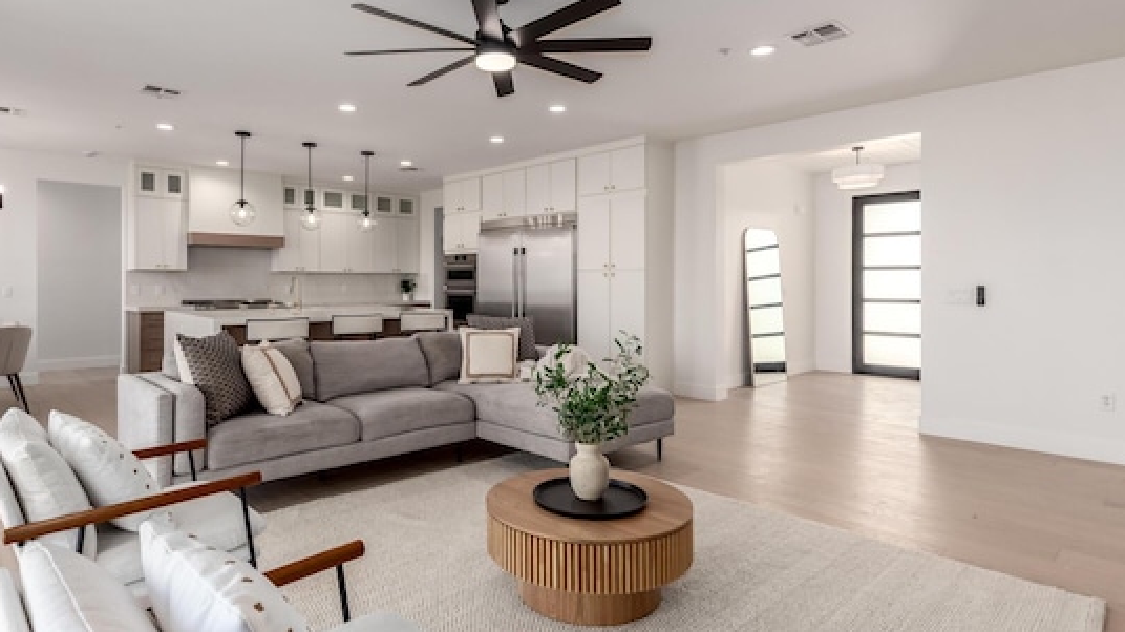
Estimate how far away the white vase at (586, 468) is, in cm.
263.5
